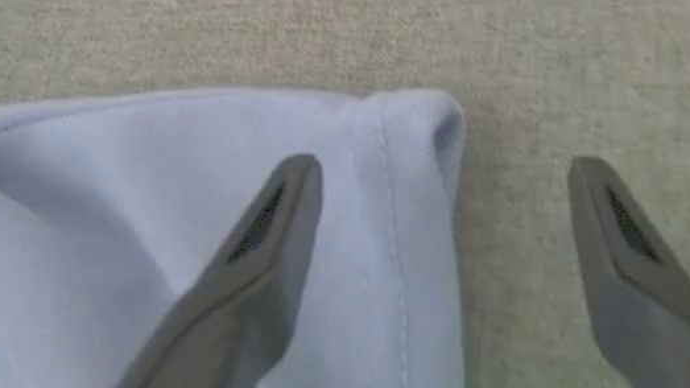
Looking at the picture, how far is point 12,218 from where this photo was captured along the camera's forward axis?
5.65 inches

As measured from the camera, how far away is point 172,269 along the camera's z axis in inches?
5.25

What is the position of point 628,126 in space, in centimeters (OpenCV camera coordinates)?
(5.5, -1.3, 12.2)

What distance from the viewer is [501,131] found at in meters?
0.130

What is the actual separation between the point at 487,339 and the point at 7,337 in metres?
0.088

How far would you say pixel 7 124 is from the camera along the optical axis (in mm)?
155

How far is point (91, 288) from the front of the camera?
0.449ft

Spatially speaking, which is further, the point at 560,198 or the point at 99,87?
the point at 99,87

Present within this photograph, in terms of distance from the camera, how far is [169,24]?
0.537 feet

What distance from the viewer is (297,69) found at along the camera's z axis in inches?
5.85

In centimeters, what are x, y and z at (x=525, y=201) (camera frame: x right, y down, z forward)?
(3.5, 0.2, 12.5)

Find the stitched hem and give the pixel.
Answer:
[412,305]

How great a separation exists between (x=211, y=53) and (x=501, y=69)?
0.226 ft

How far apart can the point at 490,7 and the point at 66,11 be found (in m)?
0.111

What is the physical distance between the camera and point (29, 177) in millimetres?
149

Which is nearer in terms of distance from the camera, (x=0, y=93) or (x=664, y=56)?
(x=664, y=56)

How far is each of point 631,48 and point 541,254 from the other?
4.7cm
